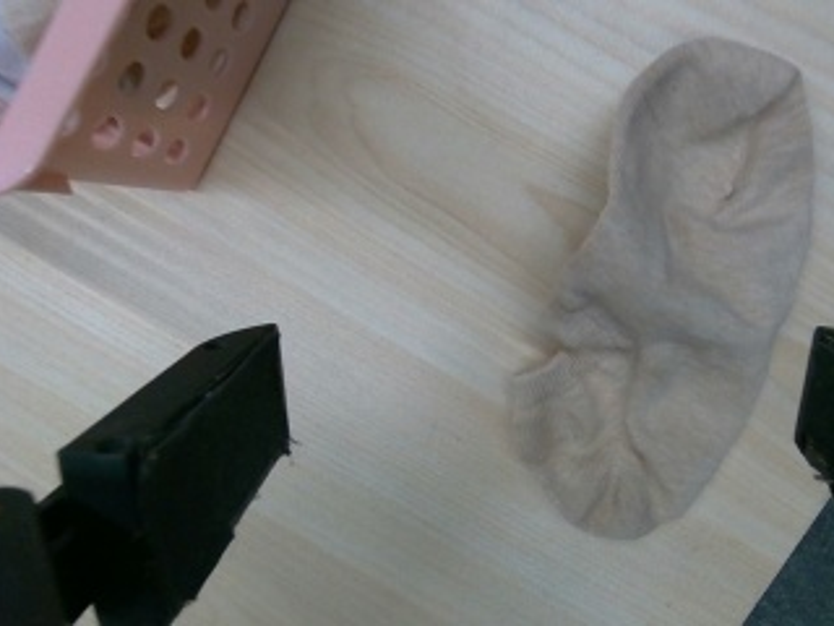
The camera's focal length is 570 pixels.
> Would the beige sock seen at column 634, row 405 go between two walls 40 mm apart? Write 1 for yes and 0 for no.
0
> How long does the beige sock seen at column 634, row 405 measure from end to end? Answer in millimeters.
170 mm
